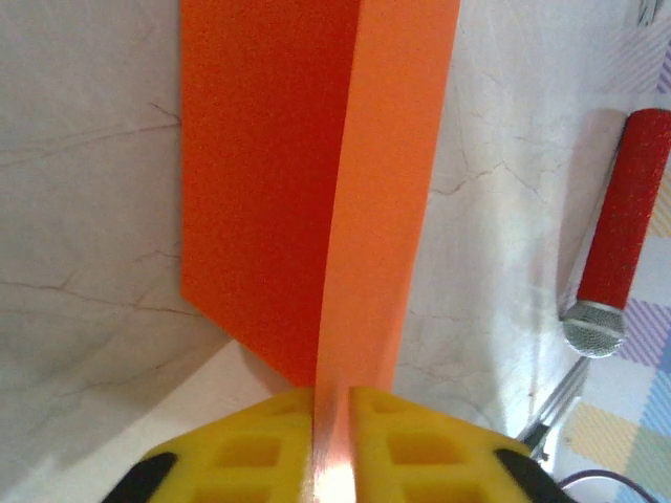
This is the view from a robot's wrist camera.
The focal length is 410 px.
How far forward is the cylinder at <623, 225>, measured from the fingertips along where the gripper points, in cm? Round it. 27
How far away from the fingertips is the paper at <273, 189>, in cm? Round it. 5
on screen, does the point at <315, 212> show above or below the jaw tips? above
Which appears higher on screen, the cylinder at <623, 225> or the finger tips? the cylinder at <623, 225>
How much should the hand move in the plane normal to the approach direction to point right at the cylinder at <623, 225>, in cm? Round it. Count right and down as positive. [27, 7]
